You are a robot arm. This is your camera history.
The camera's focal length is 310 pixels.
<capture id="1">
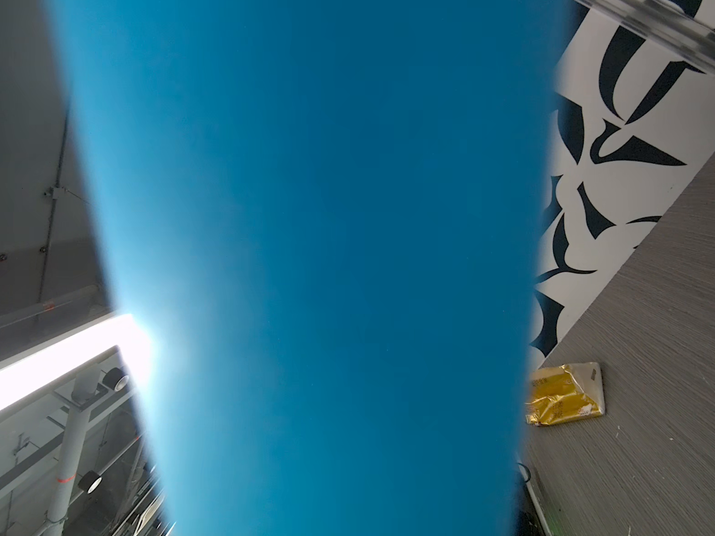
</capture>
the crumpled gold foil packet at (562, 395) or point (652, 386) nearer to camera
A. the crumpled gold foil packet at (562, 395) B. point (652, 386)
B

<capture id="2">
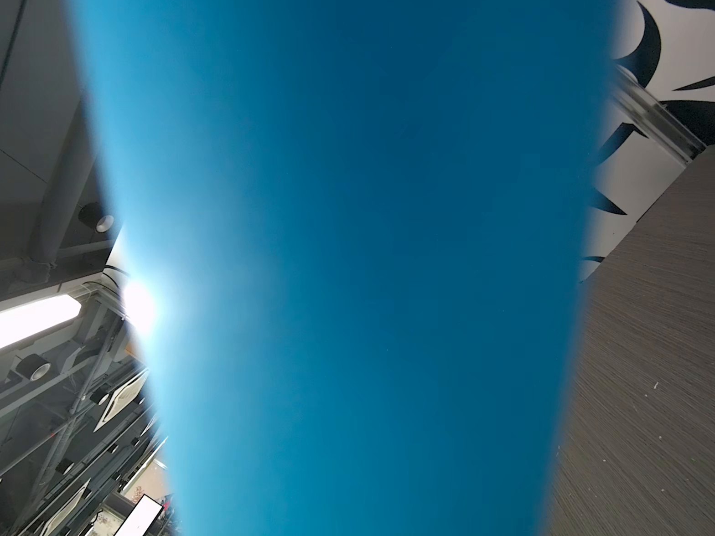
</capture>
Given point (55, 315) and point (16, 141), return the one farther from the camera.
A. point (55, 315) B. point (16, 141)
B

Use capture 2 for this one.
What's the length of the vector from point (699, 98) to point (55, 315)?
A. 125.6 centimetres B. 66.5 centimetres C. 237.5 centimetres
A

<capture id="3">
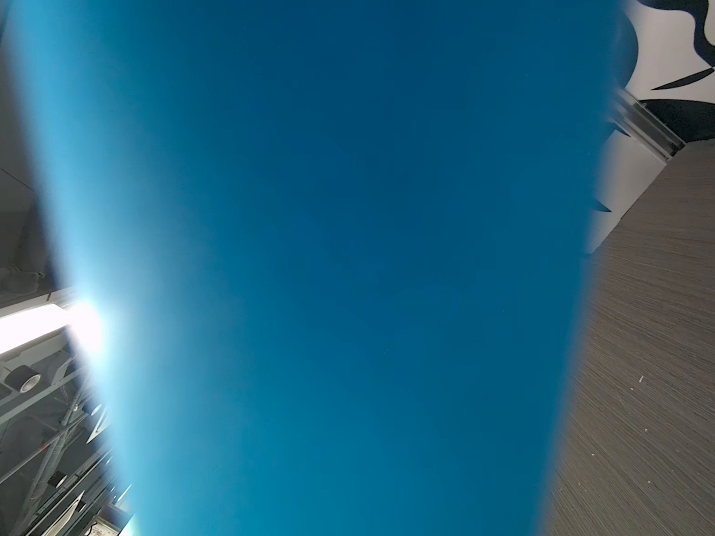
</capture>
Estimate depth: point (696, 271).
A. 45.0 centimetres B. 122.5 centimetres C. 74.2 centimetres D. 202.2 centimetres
A

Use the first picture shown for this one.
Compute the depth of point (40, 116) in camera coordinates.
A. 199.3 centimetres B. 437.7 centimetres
A

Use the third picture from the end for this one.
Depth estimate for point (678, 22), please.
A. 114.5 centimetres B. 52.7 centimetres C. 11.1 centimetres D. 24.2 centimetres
B

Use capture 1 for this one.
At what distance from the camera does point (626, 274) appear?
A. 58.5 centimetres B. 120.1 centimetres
A

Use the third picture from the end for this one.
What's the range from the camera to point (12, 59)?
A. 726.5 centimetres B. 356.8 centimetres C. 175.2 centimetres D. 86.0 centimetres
C

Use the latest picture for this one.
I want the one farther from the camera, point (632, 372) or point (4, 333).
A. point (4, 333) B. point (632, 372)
A

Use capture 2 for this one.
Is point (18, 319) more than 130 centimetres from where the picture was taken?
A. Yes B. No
B

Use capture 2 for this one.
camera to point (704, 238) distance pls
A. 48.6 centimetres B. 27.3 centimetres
A

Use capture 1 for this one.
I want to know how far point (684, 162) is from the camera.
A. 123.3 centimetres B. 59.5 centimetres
B

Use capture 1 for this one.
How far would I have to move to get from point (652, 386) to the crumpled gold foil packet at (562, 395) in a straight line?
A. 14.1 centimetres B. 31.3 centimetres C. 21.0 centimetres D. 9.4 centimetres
A

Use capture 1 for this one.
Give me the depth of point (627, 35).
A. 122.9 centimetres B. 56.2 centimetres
B

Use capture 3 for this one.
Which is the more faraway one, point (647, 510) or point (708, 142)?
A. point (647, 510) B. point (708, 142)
B

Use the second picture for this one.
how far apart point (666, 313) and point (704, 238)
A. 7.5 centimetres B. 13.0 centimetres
B

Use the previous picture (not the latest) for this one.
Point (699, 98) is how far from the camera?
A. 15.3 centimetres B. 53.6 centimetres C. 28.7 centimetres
B

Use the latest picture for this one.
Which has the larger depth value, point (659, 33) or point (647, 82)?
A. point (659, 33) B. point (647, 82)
B

